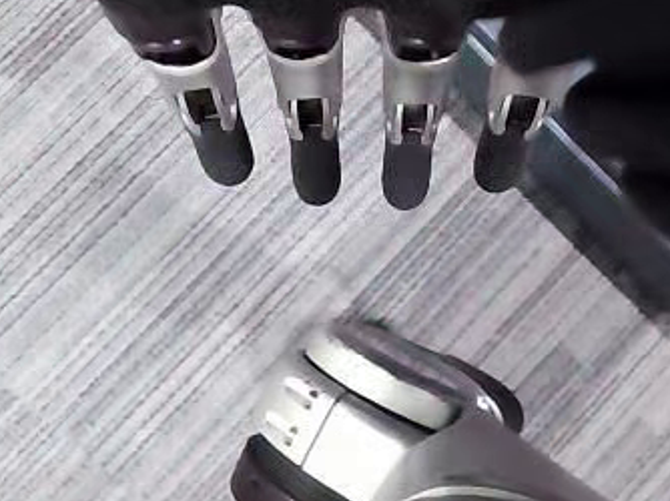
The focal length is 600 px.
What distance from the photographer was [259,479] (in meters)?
0.266

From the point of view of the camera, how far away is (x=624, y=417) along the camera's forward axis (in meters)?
0.552

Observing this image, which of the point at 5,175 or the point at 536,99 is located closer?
the point at 536,99

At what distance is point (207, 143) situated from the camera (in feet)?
0.543

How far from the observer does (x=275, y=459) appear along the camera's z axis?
26.2 centimetres

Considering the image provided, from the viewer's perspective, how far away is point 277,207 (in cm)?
57.6

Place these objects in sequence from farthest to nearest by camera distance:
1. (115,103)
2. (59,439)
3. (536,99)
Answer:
(115,103) > (59,439) > (536,99)

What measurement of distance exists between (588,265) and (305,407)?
0.411 m

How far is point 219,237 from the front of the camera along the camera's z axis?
570 mm

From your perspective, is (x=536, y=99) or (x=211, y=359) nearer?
(x=536, y=99)

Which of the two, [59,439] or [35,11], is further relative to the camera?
[35,11]

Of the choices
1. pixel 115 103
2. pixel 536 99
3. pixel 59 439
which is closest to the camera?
pixel 536 99

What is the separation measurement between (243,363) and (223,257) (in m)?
0.098

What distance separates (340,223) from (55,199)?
0.251 meters

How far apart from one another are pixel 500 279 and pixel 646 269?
5.06 inches

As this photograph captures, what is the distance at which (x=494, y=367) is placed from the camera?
1.826 feet

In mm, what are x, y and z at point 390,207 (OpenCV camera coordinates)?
(53, -39, 578)

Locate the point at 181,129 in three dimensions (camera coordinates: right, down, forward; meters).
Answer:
(-0.136, -0.106, 0.584)

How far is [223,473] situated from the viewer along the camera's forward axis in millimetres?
537

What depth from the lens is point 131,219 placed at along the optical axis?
571 millimetres

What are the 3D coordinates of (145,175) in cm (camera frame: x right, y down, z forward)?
(-16.8, -6.4, 57.7)

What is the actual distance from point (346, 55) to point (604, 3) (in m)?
0.557

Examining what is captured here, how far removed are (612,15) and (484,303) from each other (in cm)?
52.2
